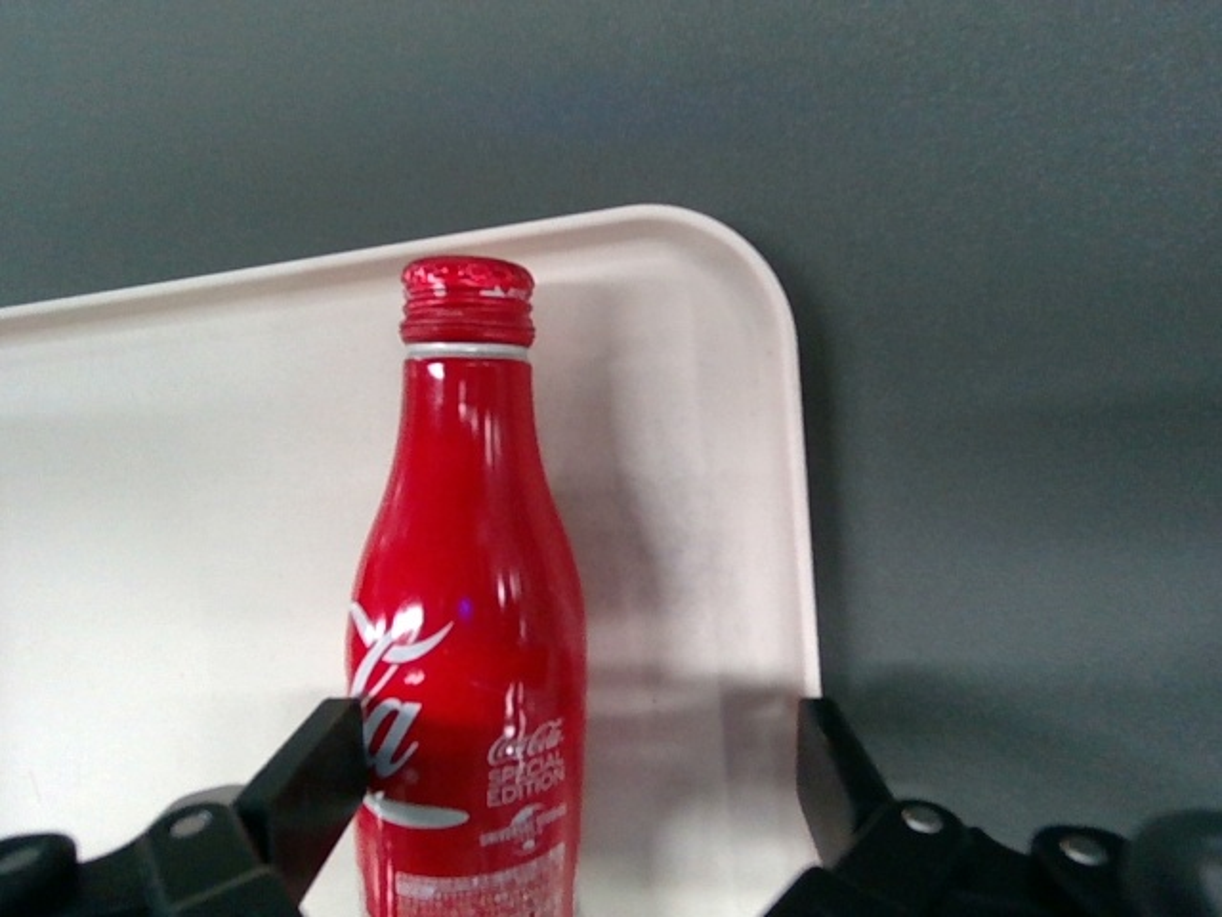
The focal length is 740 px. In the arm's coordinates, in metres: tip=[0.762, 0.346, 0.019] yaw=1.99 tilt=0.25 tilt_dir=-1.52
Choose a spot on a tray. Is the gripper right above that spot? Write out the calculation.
Tray: at (726, 381)
Spot straight below the gripper: (573, 712)
Error right in the picture ≈ 0.029 m
Error up in the picture ≈ 0.070 m
Picture right, in the arm's axes = (cos(yaw), sin(yaw)) = (cos(1.99), sin(1.99)) = (-0.407, 0.913)
Picture up, in the arm's axes = (-sin(yaw), cos(yaw)) = (-0.913, -0.407)
Move = error right × picture right + error up × picture up = 0.029 × (-0.407, 0.913) + 0.070 × (-0.913, -0.407) = (-0.076, -0.002) m
Target = tip + move = (0.762, 0.346) + (-0.076, -0.002) = (0.686, 0.344) m
Distance to move = √((-0.076)² + (-0.002)²) = 0.076 m
Lined up (within 0.02 m)? 0.076 ≥ 0.02, so no
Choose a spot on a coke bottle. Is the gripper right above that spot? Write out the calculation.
Coke bottle: at (468, 631)
Spot straight below the gripper: (573, 712)
Error right in the picture ≈ -0.014 m
Error up in the picture ≈ 0.022 m
Picture right, in the arm's axes = (cos(yaw), sin(yaw)) = (cos(1.99), sin(1.99)) = (-0.407, 0.913)
Picture up, in the arm's axes = (-sin(yaw), cos(yaw)) = (-0.913, -0.407)
Move = error right × picture right + error up × picture up = -0.014 × (-0.407, 0.913) + 0.022 × (-0.913, -0.407) = (-0.014, -0.022) m
Target = tip + move = (0.762, 0.346) + (-0.014, -0.022) = (0.748, 0.324) m
Distance to move = √((-0.014)² + (-0.022)²) = 0.026 m
Lined up (within 0.02 m)? 0.026 ≥ 0.02, so no
